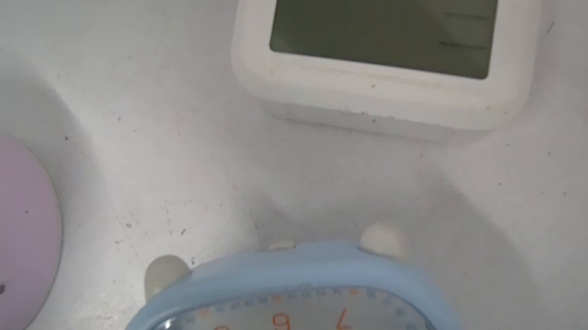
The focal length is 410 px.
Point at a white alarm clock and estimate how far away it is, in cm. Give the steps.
Pixel: (385, 24)
Edge pixels: (237, 9), (534, 52)
Size in the image = √((534 - 237)² + (52 - 9)²) = 300 px
Actual size ≈ 9.0 cm
Depth = focal length · actual size / size in the image = 410 · 9.0 / 300 = 12.3 cm
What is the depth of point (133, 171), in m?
0.152
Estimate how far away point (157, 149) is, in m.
0.152
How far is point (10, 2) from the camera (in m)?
0.164
